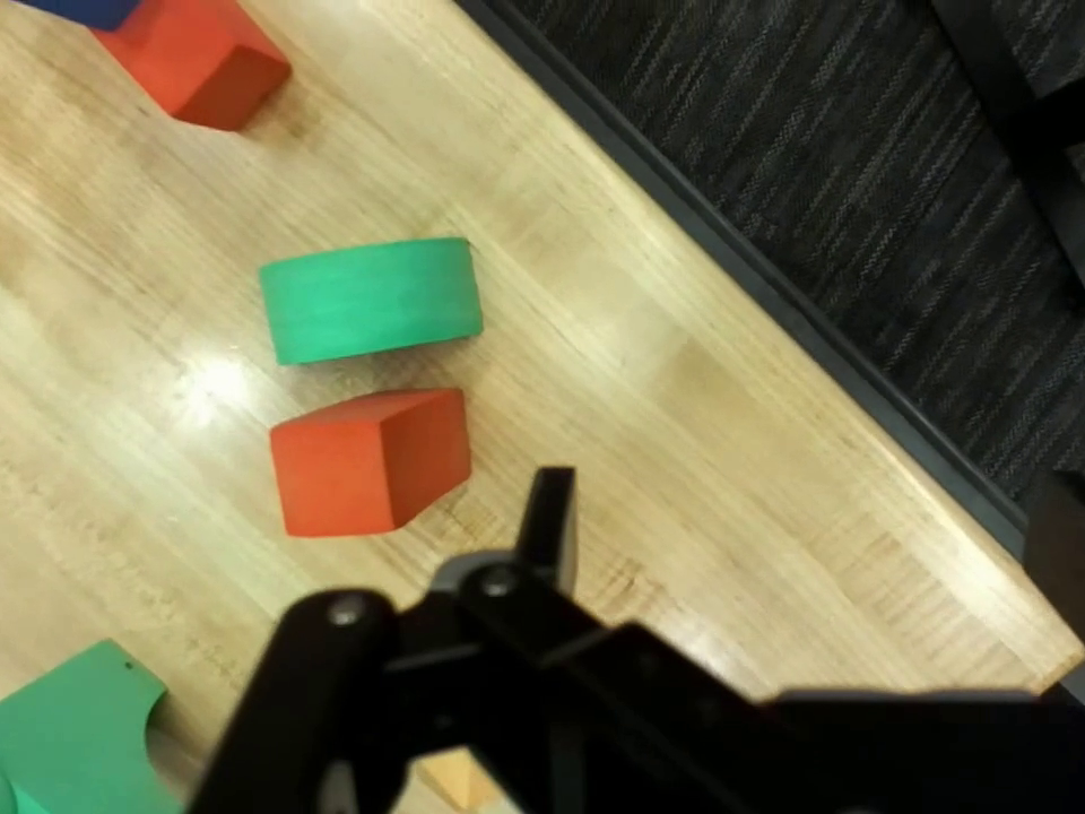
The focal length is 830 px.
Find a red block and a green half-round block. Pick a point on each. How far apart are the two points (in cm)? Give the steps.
Red block: pixel (372, 456), depth ≈ 25.6 cm
Green half-round block: pixel (372, 297), depth ≈ 29.0 cm
Difference in the image plane ≈ 5.5 cm
Depth difference = 29.0 − 25.6 = 3.4 cm
Total distance = √(difference in the image plane² + depth difference²) = √(5.5² + 3.4²) = 6.5 cm
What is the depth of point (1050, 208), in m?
1.183
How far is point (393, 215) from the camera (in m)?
0.322
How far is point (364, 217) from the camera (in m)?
0.324
